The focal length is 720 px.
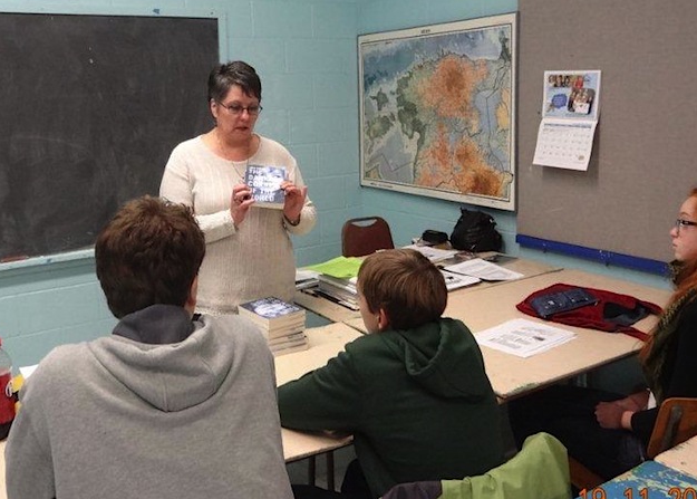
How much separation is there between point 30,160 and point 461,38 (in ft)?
7.18

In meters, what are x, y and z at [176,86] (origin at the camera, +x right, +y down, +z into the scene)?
(-0.90, -0.86, 3.78)

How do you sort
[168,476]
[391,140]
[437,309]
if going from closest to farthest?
[168,476]
[437,309]
[391,140]

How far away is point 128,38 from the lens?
3.60m

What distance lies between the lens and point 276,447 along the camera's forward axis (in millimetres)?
1284

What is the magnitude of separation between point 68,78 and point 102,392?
2724 mm

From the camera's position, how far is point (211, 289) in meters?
2.56

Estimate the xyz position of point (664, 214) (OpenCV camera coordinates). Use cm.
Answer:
(125, -14, 284)

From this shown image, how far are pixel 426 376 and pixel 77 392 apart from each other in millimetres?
735

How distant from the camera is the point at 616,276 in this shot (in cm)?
309

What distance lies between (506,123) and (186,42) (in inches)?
67.5

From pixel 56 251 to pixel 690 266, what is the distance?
2869mm

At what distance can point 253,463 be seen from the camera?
48.7 inches

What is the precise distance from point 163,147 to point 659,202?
242cm

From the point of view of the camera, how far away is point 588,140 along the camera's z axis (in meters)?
3.05

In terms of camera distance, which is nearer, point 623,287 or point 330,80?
point 623,287

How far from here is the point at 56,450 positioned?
3.74 feet

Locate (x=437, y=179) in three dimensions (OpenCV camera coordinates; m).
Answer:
(0.49, -0.38, 3.92)

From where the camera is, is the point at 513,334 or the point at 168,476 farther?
the point at 513,334

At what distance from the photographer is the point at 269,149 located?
2.68 metres

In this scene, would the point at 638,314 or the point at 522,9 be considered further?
the point at 522,9

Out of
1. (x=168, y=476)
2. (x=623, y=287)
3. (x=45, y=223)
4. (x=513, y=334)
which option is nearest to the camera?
(x=168, y=476)

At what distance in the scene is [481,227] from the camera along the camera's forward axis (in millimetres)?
3536
